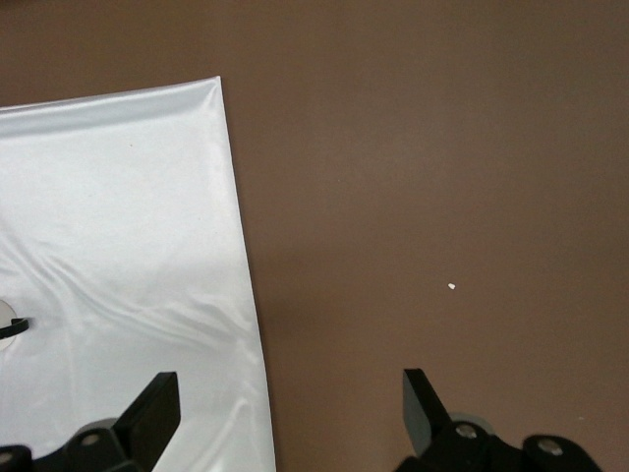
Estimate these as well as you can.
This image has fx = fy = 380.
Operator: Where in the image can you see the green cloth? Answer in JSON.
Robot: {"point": null}
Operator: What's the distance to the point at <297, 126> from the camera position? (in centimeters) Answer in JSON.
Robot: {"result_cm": 54.9}
